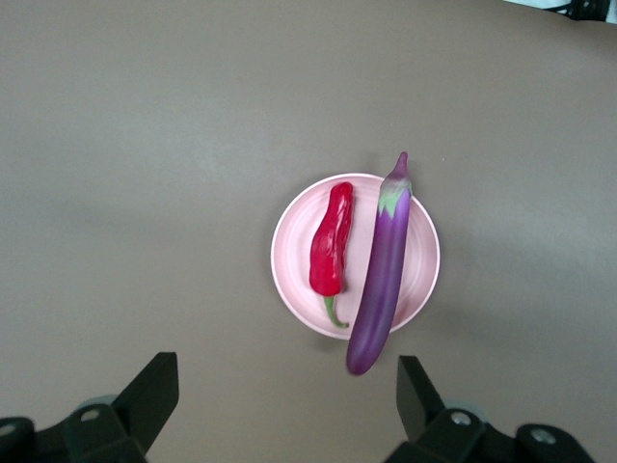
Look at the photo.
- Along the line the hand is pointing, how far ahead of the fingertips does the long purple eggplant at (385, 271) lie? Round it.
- The long purple eggplant at (385, 271): 24 centimetres.
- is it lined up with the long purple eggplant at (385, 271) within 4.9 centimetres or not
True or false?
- False.
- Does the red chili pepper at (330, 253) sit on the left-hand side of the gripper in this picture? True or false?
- False.
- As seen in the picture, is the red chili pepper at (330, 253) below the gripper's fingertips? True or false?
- False.
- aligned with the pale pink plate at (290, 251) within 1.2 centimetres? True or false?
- False.
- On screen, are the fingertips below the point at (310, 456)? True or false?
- False.
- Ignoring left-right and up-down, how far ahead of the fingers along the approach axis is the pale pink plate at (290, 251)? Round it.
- 30 centimetres in the pointing direction.
